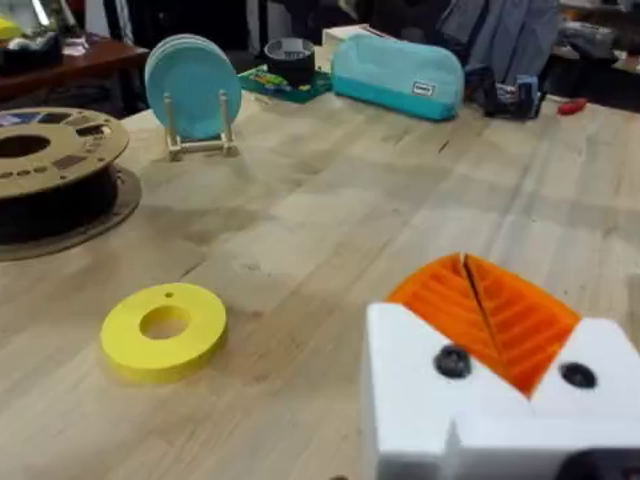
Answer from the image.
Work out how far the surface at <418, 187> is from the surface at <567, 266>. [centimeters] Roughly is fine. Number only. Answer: 19
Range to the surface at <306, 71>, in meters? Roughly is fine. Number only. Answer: 0.82
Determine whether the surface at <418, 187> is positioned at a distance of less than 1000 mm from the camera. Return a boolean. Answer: True
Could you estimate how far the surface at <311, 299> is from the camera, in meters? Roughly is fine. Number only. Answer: 0.42
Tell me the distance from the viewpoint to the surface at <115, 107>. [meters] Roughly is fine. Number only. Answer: 2.57
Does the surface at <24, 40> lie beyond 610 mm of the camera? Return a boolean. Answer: True
